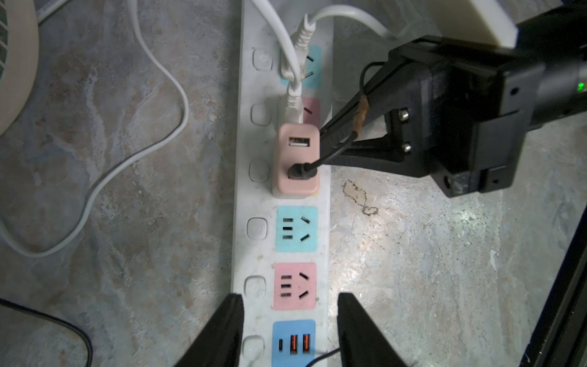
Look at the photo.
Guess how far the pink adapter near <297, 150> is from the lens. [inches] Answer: Looks like 4.7 in.
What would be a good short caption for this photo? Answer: A black robotic gripper reaches toward a pink USB adapter plugged into a white power strip.
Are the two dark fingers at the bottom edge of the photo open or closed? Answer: Open, with a gap between them
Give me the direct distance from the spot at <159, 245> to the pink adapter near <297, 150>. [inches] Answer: Best guess: 5.6 in.
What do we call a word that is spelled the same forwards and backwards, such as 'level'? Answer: A word like that is called a palindrome.
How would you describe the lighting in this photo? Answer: The lighting is fairly dim and muted, with some soft reflections on the floor.
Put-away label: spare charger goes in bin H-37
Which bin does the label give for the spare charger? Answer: The label says the spare charger goes in bin H-37.
